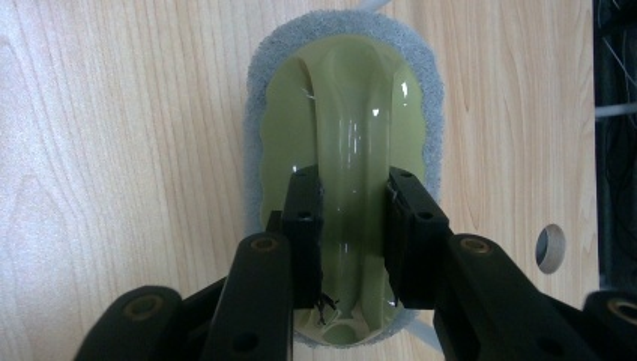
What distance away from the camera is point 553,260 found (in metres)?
0.328

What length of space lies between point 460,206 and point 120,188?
0.238 metres

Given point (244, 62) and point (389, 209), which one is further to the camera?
point (244, 62)

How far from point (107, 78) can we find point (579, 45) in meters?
0.412

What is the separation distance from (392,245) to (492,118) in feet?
0.786

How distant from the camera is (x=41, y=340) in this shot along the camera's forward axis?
15.1 centimetres

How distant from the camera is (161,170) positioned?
17.0 centimetres

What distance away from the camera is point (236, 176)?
0.613 ft

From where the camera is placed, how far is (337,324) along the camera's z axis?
93mm

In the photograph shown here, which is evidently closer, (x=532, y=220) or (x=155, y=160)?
(x=155, y=160)

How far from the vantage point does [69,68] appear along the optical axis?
5.95 inches

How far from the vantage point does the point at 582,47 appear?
0.329 metres

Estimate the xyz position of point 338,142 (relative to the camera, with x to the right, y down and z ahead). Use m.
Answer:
(0.006, -0.011, 0.091)

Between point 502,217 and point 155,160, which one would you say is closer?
point 155,160

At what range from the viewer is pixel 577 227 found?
1.123 ft

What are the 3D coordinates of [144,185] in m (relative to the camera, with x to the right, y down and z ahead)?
(-0.089, 0.003, 0.167)

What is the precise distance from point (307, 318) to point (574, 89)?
37.5 centimetres

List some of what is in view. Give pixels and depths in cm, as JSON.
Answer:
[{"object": "pale green scrubbing brush", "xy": [341, 113], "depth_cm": 9.1}]
